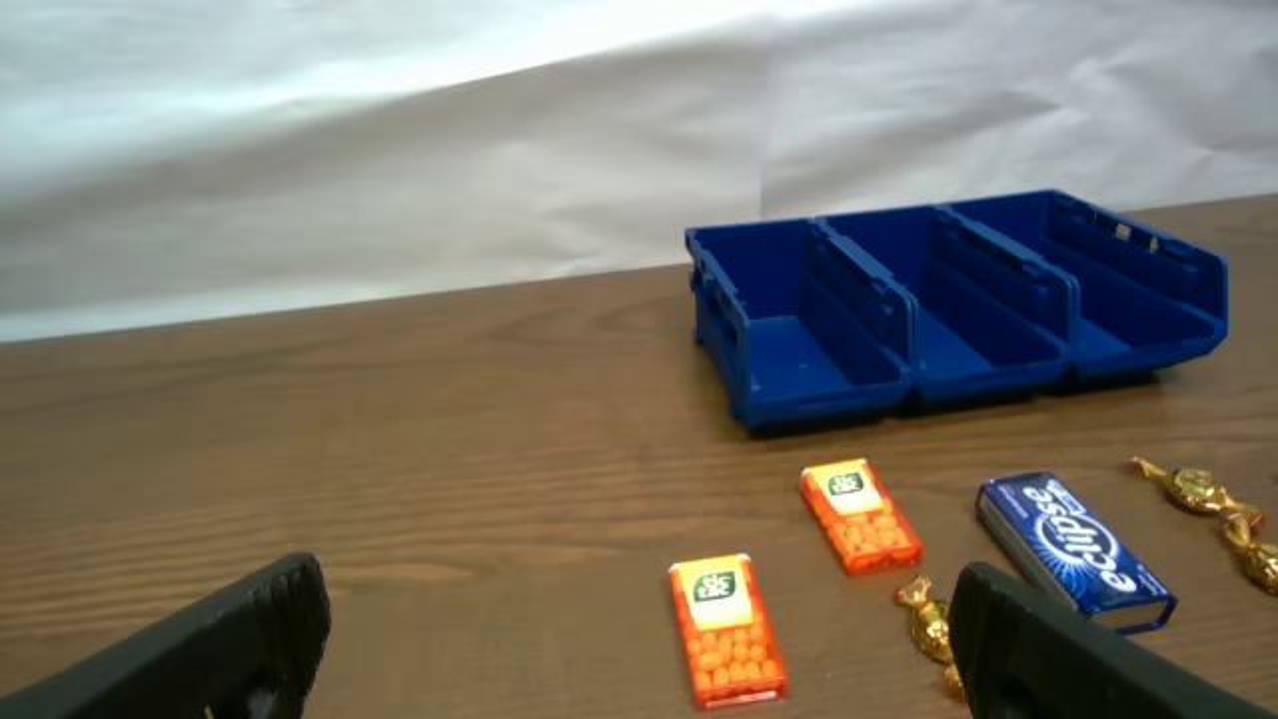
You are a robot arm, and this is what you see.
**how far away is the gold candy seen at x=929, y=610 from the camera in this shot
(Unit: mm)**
approximately 275 mm

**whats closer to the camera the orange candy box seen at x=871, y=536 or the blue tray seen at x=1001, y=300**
the orange candy box

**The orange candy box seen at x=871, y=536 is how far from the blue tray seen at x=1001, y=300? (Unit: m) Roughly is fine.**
approximately 0.21 m

